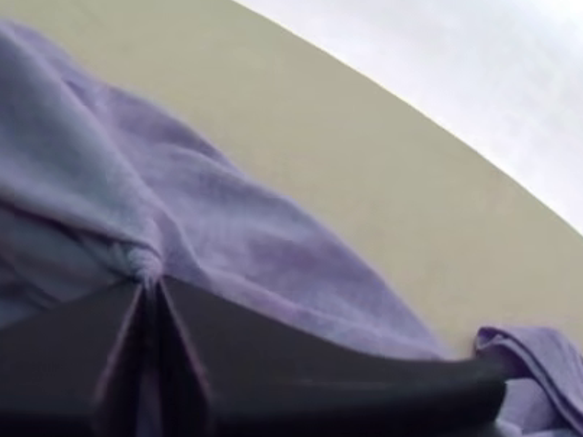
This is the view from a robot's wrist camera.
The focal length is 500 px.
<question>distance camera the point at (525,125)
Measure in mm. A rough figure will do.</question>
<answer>401 mm.</answer>
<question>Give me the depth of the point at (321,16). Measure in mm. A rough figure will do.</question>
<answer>440 mm.</answer>
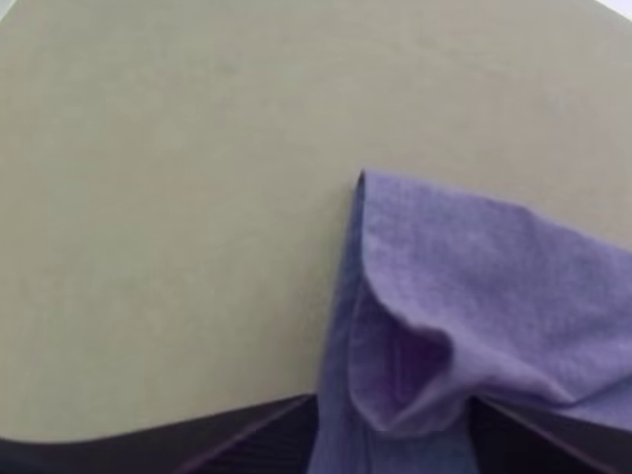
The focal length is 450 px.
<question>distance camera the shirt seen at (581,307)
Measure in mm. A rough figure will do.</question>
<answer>175 mm.</answer>
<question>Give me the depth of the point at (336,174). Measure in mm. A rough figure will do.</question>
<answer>202 mm.</answer>
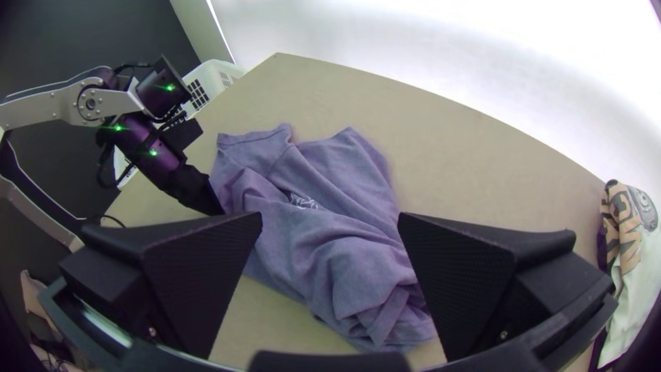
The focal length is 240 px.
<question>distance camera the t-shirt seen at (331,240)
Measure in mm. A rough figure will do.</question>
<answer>220 mm.</answer>
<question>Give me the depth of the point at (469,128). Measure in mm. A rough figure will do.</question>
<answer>359 mm.</answer>
